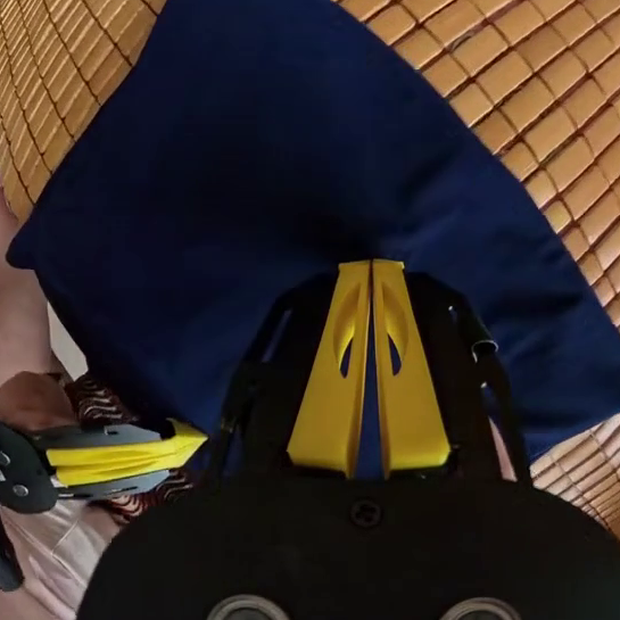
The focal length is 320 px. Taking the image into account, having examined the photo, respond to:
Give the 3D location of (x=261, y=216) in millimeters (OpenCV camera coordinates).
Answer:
(-36, -64, 217)

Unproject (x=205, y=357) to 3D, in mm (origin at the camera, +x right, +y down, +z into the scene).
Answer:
(-90, 42, 270)

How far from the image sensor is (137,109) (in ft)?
0.695

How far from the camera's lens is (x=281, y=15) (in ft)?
0.518

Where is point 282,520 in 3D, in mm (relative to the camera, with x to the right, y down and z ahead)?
(-6, 36, 49)

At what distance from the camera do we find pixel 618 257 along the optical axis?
0.597 feet

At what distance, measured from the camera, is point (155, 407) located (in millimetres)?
303

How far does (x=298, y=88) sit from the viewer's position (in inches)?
7.01

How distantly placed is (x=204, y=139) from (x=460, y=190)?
0.609ft

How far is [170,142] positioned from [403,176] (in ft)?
0.584

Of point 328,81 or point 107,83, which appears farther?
point 107,83

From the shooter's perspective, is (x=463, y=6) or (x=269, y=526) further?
(x=463, y=6)

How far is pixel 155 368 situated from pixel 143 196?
0.504ft

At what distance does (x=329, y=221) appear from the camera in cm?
20.7

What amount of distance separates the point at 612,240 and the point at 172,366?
1.313 ft

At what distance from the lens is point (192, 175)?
0.219m

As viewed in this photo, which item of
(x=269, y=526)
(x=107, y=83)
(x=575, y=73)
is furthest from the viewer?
(x=107, y=83)

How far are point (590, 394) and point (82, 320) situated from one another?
48.0 centimetres

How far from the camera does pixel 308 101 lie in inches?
7.10

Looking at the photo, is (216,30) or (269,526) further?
(216,30)

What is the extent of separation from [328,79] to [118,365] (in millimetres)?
318

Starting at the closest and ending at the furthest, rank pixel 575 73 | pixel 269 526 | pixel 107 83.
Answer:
1. pixel 269 526
2. pixel 575 73
3. pixel 107 83

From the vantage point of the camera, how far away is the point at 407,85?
167 millimetres
